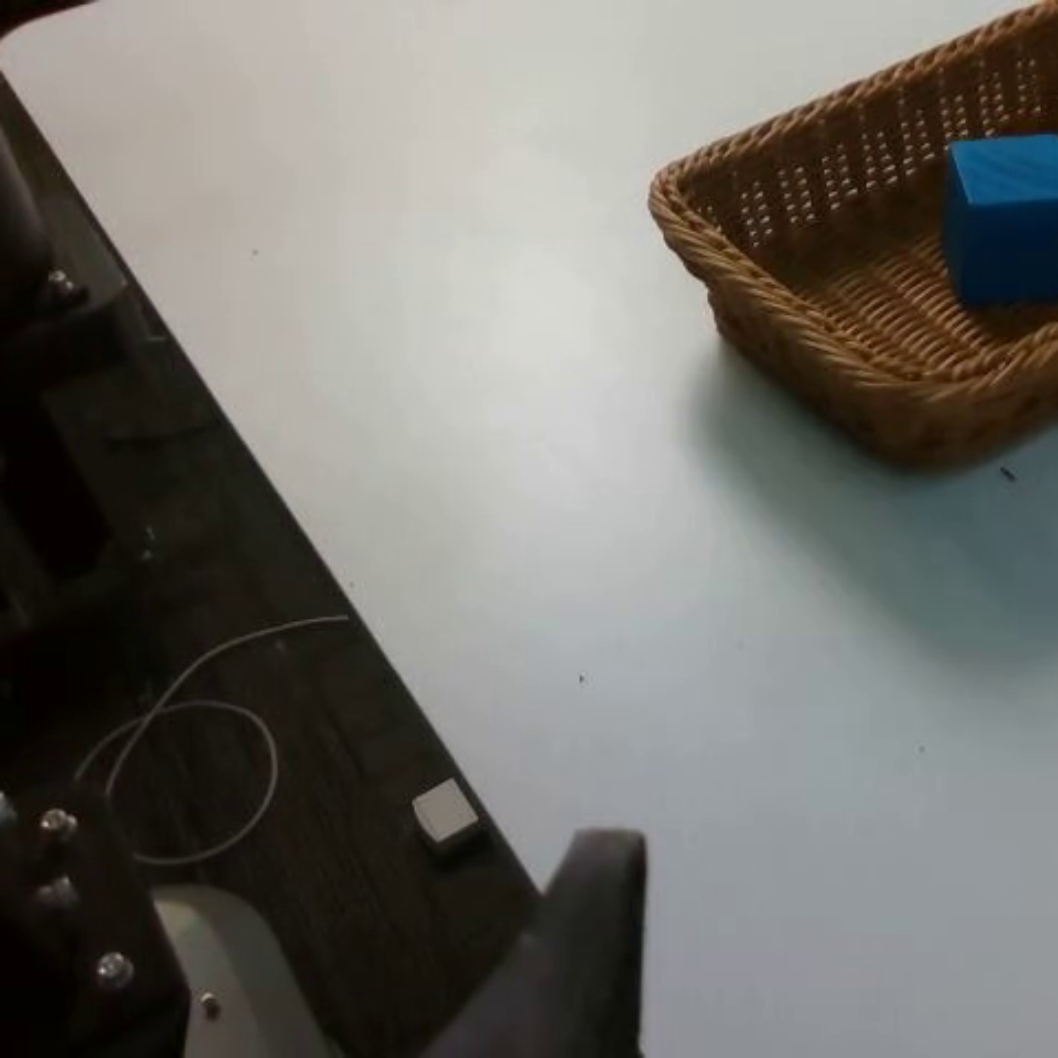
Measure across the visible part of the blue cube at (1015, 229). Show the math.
Actual span: about 7.0 cm
Endpoints: (1015, 137), (1015, 300)
Span in pixels = 300 - 137 = 163 px
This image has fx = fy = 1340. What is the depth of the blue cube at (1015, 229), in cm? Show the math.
Depth = focal length * actual span / span in pixels = 1340 * 7.0 / 163 = 57.5 cm
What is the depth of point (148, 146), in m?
0.734
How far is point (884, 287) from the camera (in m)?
0.618
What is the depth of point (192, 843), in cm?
136.1
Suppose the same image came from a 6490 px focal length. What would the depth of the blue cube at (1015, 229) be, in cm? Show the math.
Depth = focal length * actual span / span in pixels = 6490 * 7.0 / 163 = 278.7 cm
